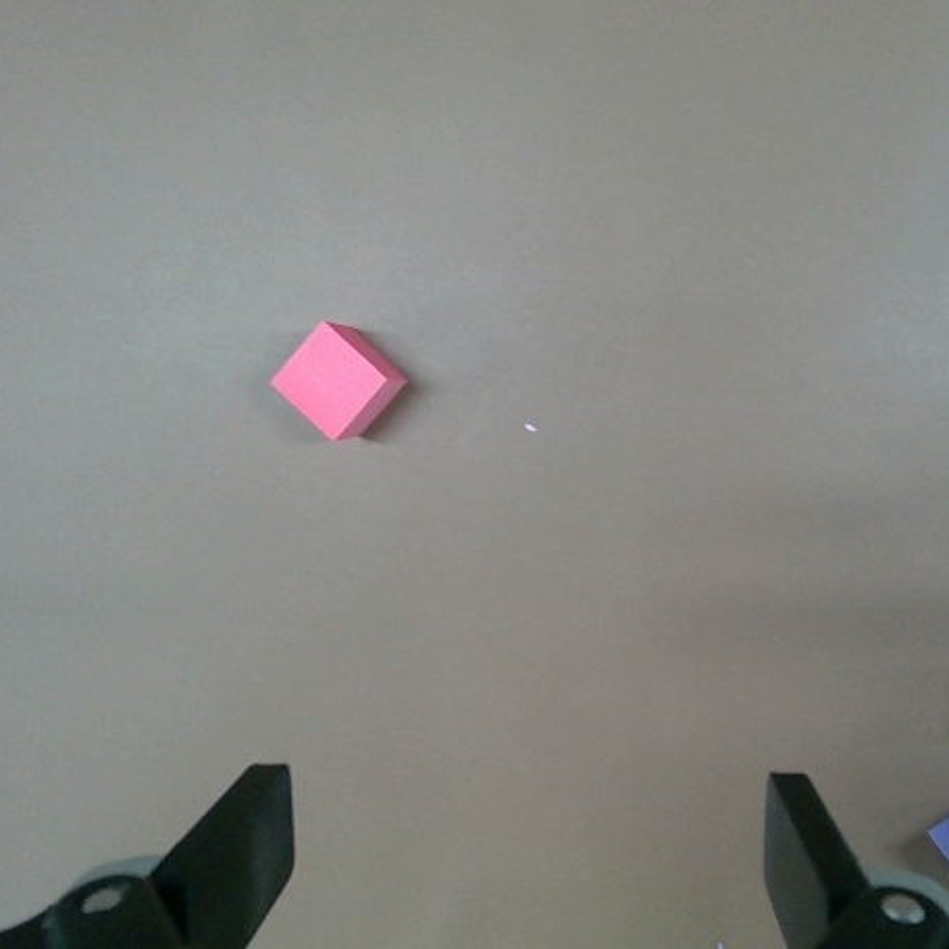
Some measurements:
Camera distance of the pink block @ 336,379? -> The camera is 569 millimetres from the pink block @ 336,379.
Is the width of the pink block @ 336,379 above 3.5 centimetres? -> yes
